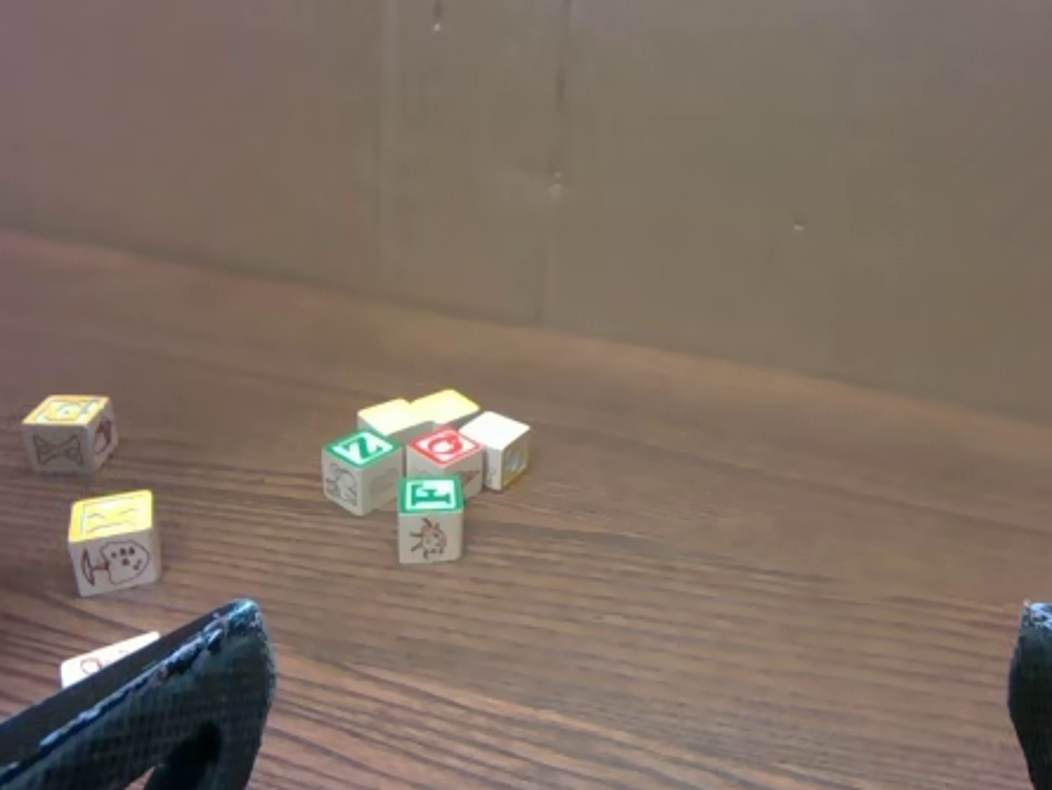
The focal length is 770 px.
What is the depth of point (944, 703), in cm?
34.2
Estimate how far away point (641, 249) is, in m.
0.635
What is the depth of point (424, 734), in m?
0.292
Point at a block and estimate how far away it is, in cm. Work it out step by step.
Position in the image: (114, 533)
Edges: (106, 498), (122, 587)
Apparent size = √((122 - 106)² + (587 - 498)²) = 90 px
True size ≈ 4.0 cm
Depth = focal length · true size / apparent size = 770 · 4.0 / 90 = 34.2 cm
